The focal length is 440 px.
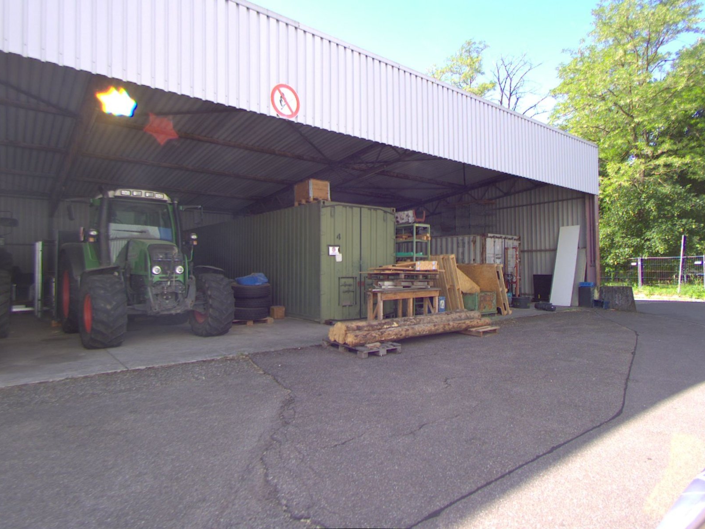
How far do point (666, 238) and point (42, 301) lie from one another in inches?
1074

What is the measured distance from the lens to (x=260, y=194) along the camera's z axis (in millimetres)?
19551

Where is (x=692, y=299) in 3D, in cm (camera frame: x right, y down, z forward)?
(1380, 139, 1755)

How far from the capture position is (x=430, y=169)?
57.4ft

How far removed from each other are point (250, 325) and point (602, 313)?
10246mm

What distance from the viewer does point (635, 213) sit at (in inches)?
1048

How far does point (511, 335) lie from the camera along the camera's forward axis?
28.7 feet

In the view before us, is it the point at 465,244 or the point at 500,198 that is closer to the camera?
the point at 465,244

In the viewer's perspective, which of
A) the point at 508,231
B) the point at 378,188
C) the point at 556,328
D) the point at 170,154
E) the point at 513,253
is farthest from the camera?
the point at 378,188

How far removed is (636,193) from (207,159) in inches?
888

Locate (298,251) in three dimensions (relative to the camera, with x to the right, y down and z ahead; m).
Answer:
(-1.38, -0.33, 11.13)

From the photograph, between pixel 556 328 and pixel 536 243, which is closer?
pixel 556 328

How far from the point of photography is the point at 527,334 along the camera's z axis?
29.3ft

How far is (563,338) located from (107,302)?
817 cm

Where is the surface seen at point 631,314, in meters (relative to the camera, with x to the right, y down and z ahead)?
(8.40, 1.44, 13.04)

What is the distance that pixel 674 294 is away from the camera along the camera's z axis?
21.5 m

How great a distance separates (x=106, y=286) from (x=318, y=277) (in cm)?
449

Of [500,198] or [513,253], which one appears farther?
[500,198]

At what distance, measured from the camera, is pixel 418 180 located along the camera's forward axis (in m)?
18.9

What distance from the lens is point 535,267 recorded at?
17.4m

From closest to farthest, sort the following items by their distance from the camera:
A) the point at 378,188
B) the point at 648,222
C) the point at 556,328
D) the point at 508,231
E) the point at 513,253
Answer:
the point at 556,328
the point at 513,253
the point at 508,231
the point at 378,188
the point at 648,222

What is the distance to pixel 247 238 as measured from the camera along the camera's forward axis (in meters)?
13.5

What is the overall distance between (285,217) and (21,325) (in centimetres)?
663
